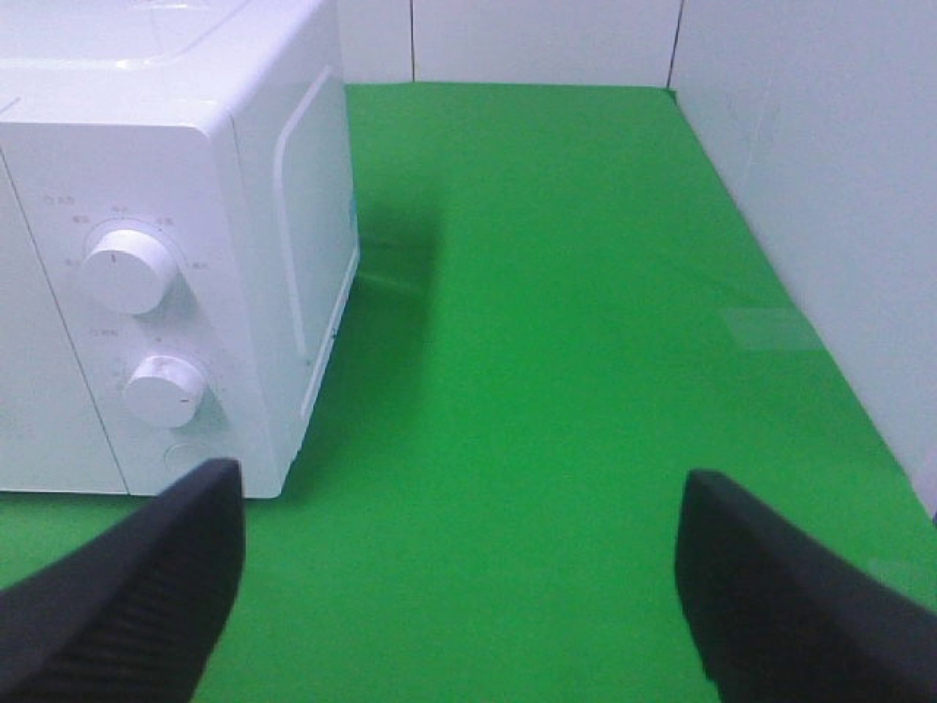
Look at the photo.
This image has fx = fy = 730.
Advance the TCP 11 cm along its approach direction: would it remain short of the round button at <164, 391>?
Yes.

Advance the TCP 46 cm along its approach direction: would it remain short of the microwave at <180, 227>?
No.

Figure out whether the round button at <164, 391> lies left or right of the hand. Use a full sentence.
To reach the round button at <164, 391>, the hand has to go left.

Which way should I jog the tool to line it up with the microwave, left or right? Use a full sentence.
For alignment with the microwave, the direction of travel is left.

